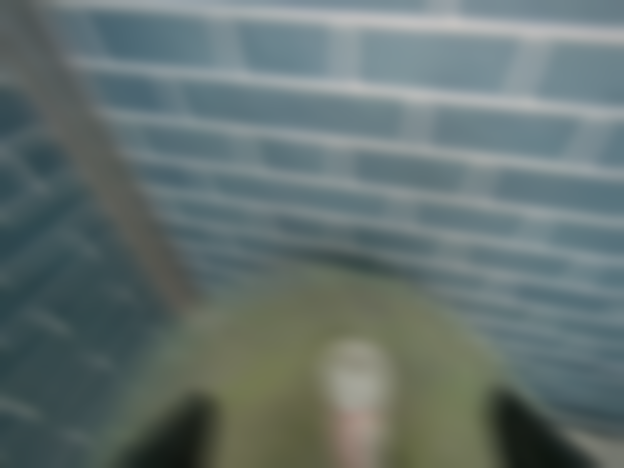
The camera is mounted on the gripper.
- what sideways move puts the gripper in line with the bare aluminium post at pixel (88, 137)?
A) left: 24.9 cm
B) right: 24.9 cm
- A)
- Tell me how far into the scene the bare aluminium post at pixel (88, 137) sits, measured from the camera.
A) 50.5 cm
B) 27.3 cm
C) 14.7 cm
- B)
